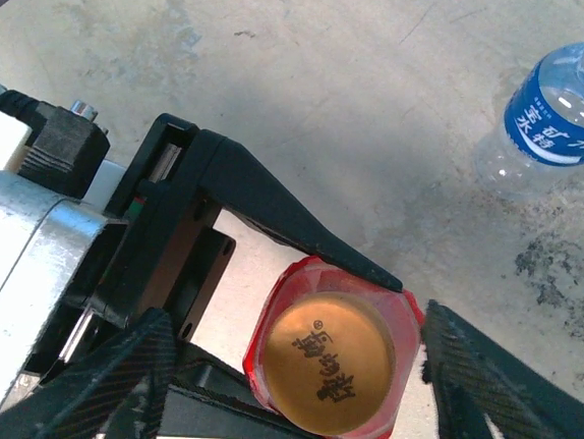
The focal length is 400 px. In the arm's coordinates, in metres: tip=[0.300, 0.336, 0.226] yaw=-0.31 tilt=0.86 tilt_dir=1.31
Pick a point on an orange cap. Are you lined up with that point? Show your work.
Orange cap: pixel (331, 363)
Spot straight below the gripper: (297, 328)
Gap right in the picture ≈ 0.008 m
Gap up in the picture ≈ -0.007 m
Picture right, in the arm's axes = (cos(yaw), sin(yaw)) = (cos(-0.31), sin(-0.31)) = (0.952, -0.305)
Picture up, in the arm's axes = (-sin(yaw), cos(yaw)) = (0.305, 0.952)
Move = gap right × picture right + gap up × picture up = 0.008 × (0.952, -0.305) + (-0.007) × (0.305, 0.952) = (0.005, -0.009) m
Goal = tip + move = (0.300, 0.336) + (0.005, -0.009) = (0.305, 0.327) m
Distance to move = √(0.005² + (-0.009)²) = 0.010 m
Lined up (within 0.02 m)? 0.010 < 0.02, so yes
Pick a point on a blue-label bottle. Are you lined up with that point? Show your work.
Blue-label bottle: pixel (561, 114)
Spot straight below the gripper: (297, 328)
Gap right in the picture ≈ 0.141 m
Gap up in the picture ≈ 0.116 m
Picture right, in the arm's axes = (cos(yaw), sin(yaw)) = (cos(-0.31), sin(-0.31)) = (0.952, -0.305)
Picture up, in the arm's axes = (-sin(yaw), cos(yaw)) = (0.305, 0.952)
Move = gap right × picture right + gap up × picture up = 0.141 × (0.952, -0.305) + 0.116 × (0.305, 0.952) = (0.170, 0.067) m
Goal = tip + move = (0.300, 0.336) + (0.170, 0.067) = (0.470, 0.403) m
Distance to move = √(0.170² + 0.067²) = 0.183 m
Lined up (within 0.02 m)? 0.183 ≥ 0.02, so no
